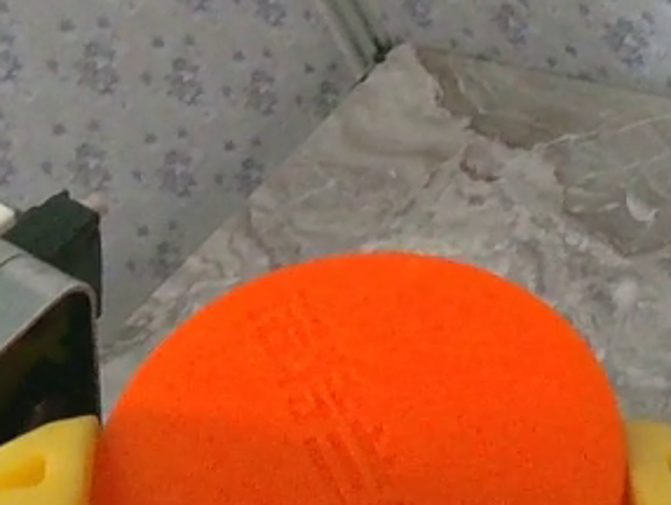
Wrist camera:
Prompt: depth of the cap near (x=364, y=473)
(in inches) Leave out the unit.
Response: 3

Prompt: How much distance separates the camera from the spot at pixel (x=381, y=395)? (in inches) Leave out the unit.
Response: 3

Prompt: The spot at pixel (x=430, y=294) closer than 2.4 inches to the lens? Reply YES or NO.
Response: NO

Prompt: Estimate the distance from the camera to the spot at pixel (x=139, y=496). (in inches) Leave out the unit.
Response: 3

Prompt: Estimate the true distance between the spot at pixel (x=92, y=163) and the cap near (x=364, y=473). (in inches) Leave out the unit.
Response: 30

